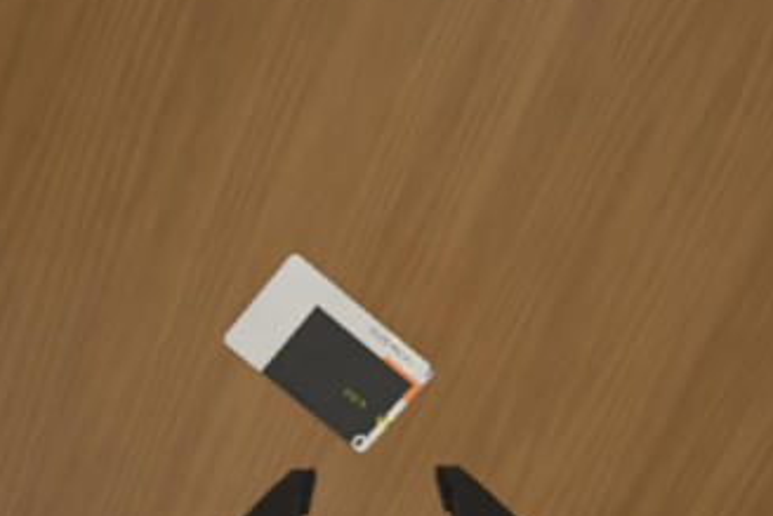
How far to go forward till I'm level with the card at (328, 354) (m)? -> 0.09 metres along the approach axis.
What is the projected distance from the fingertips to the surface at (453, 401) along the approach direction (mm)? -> That'd be 89 millimetres.
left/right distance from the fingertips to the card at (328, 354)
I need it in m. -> 0.02 metres left, roughly.
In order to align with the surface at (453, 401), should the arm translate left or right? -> It's right for the surface at (453, 401).
